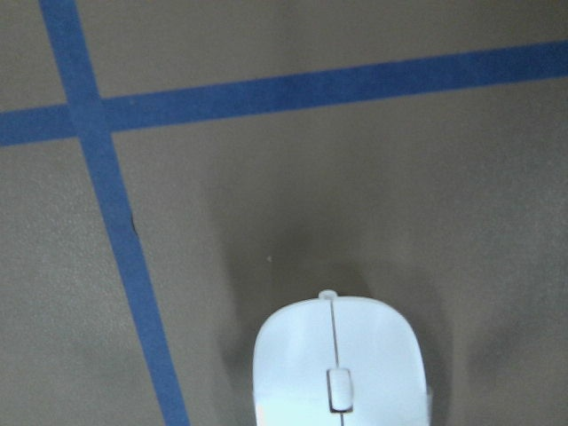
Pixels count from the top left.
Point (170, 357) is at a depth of 160 mm.
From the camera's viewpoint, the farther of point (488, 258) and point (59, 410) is point (59, 410).
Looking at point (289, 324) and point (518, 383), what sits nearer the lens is point (289, 324).
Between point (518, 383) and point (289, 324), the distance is 102 mm.
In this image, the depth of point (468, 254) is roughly 142 mm.
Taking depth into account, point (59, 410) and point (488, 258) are 177 mm apart.
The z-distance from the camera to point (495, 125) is 126 mm.
